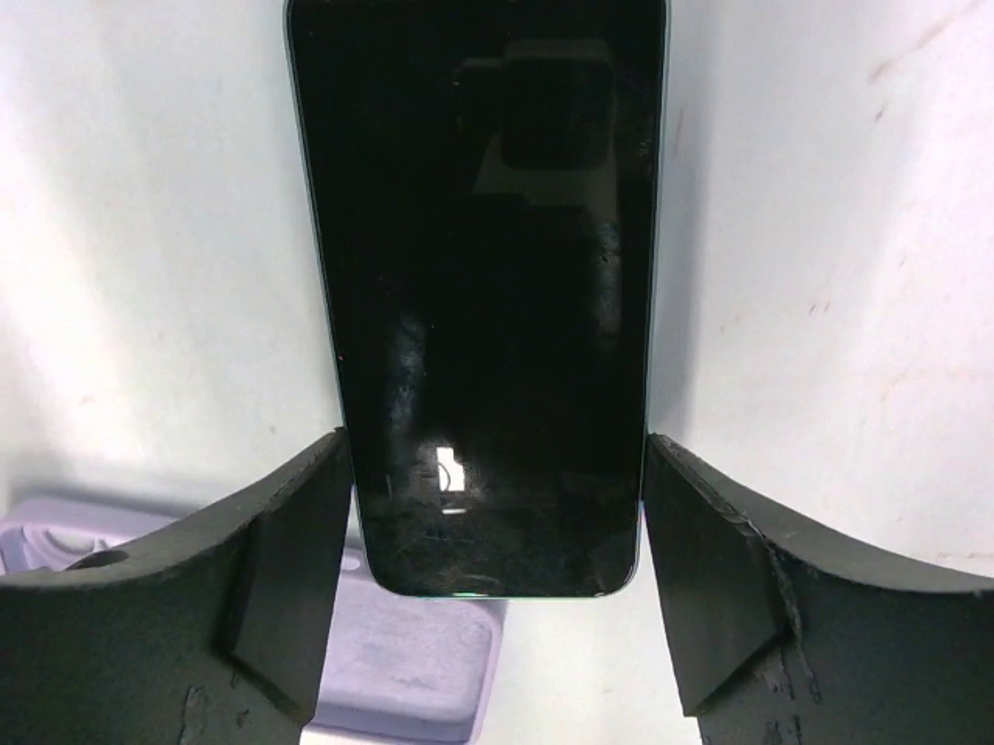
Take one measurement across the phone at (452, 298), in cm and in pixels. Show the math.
Physical size ≈ 6.8 cm
Edges: (328, 298), (649, 298)
Apparent size = 649 - 328 = 321 px
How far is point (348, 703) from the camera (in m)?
0.21
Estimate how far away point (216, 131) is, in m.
0.13
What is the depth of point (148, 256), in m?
0.14
